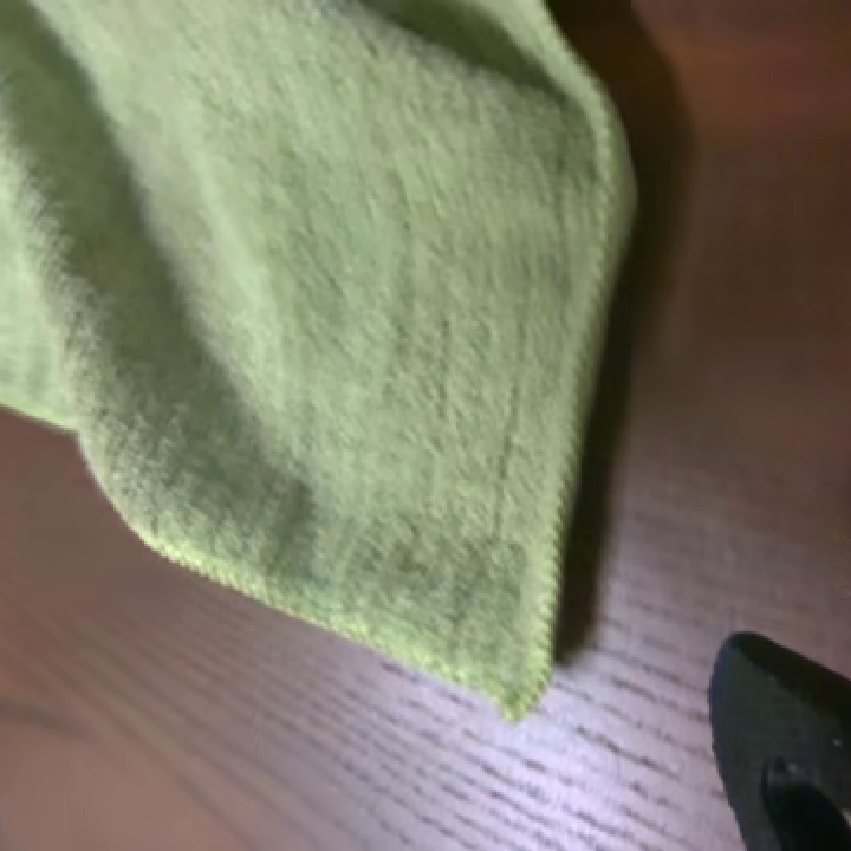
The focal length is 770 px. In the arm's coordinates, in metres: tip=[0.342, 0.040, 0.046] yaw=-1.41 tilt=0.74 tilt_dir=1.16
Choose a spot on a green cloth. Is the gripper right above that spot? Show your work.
Green cloth: at (242, 216)
Where the gripper would land: (506, 602)
Offset right in the picture: about -0.061 m
Offset up in the picture: about 0.076 m
Picture right, in the arm's axes = (cos(yaw), sin(yaw)) = (cos(-1.41), sin(-1.41)) = (0.160, -0.987)
Picture up, in the arm's axes = (-sin(yaw), cos(yaw)) = (0.987, 0.160)
Move = offset right * picture right + offset up * picture up = -0.061 * (0.160, -0.987) + 0.076 * (0.987, 0.160) = (0.065, 0.072) m
New position = tip + move = (0.342, 0.040) + (0.065, 0.072) = (0.407, 0.112) m
Length of the move = sqrt(0.065^2 + 0.072^2) = 0.097 m
Lined up (within 0.02 m)? 0.097 >= 0.02, so no
